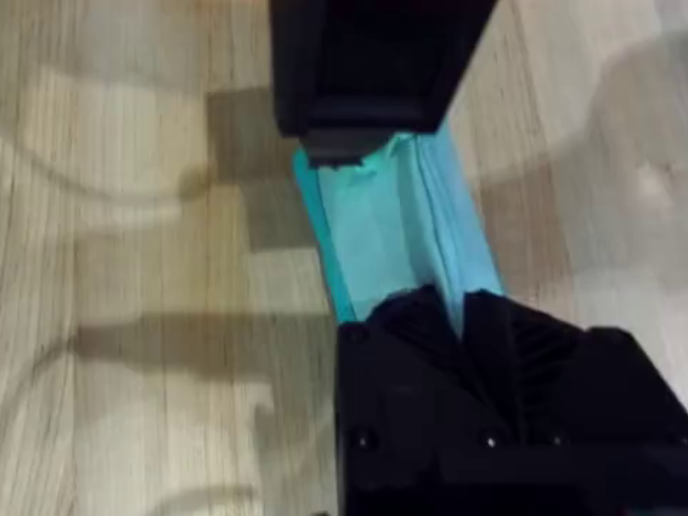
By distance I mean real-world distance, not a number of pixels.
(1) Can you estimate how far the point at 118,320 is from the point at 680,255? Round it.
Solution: 32 cm
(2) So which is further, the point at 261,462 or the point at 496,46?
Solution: the point at 496,46
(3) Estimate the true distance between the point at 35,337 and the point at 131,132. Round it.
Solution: 12 cm
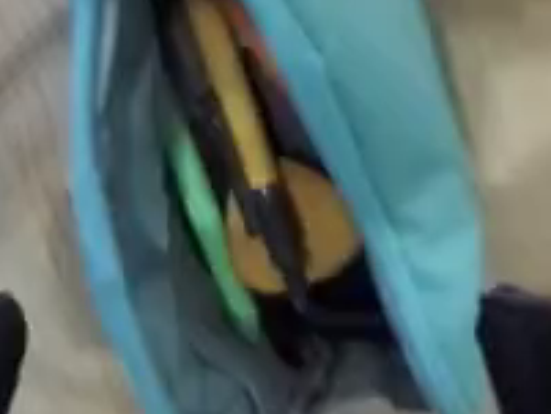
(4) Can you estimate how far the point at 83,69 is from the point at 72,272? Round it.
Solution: 13 cm
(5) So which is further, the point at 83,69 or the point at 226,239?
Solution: the point at 226,239
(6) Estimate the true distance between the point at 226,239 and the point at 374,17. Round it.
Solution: 9 cm
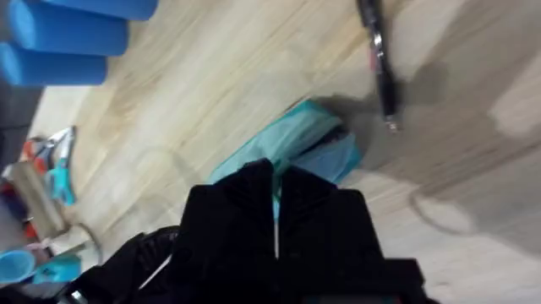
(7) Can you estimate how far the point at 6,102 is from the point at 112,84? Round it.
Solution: 204 cm
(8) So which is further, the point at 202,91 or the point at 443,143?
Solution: the point at 202,91
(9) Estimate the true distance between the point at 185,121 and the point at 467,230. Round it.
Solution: 32 cm
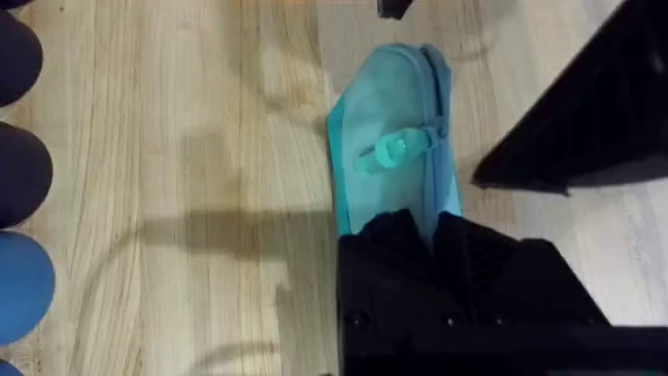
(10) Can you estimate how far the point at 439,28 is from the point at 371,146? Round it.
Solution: 16 cm
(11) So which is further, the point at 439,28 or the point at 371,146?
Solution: the point at 439,28
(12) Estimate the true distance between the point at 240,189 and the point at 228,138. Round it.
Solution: 4 cm
